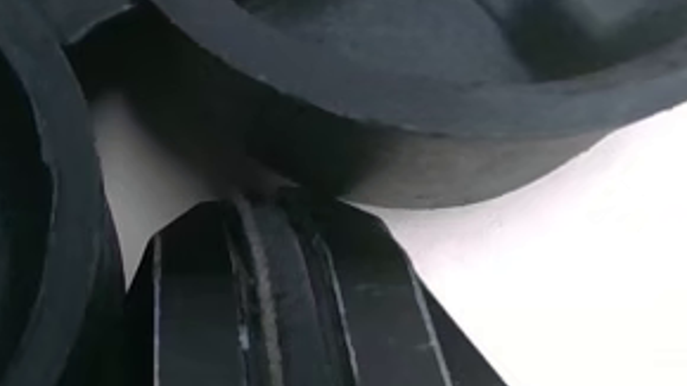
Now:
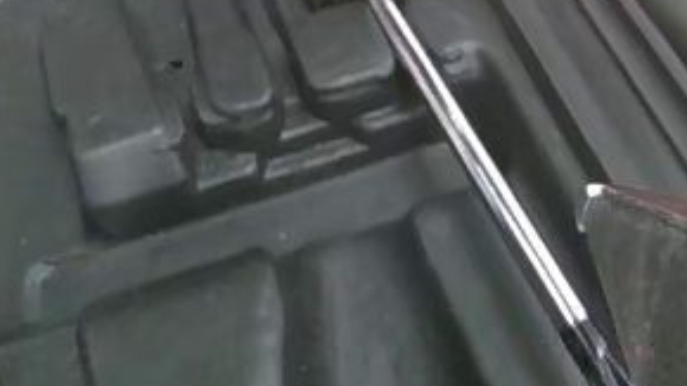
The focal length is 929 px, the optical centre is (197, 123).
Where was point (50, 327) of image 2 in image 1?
out of view
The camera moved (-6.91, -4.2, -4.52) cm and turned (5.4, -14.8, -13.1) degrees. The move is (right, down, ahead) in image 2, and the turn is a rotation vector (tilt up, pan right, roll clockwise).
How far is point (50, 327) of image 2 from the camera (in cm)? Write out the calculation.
Same point in image 1: out of view, so can't triangulate
Depth by eye ≈ 17.7 cm
